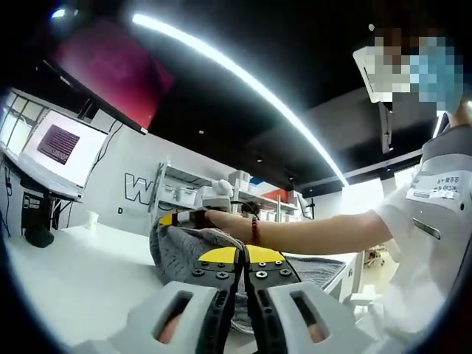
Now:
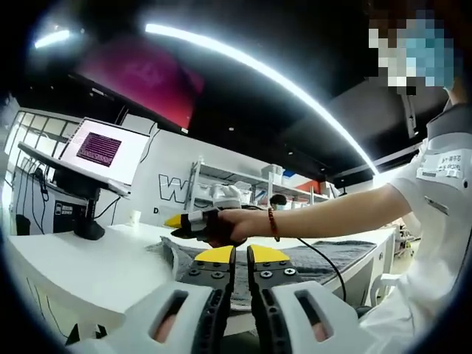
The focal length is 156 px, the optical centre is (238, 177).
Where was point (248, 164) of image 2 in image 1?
[215, 168]
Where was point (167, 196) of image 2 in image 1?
[132, 196]
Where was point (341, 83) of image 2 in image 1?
[318, 96]
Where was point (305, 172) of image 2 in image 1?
[273, 181]
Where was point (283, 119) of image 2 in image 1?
[254, 125]
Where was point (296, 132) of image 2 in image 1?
[267, 140]
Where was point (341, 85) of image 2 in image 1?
[318, 98]
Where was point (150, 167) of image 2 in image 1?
[115, 164]
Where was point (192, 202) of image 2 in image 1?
[156, 204]
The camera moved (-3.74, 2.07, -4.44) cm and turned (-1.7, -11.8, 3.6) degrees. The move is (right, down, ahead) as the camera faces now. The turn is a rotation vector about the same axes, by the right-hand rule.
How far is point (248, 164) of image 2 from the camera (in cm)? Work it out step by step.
In image 1: (215, 168)
Lens distortion: small
With the camera's turn undone = (215, 168) rotated by (1.7, 11.8, -3.6) degrees = (247, 164)
Parallax in x = 247 - 248 = -1 px, too small to triangulate
Depth by eye ≈ 390.4 cm
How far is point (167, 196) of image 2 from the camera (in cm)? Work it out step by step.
In image 1: (132, 196)
Lens distortion: too large to triangulate
Depth by eye ≈ 261.8 cm
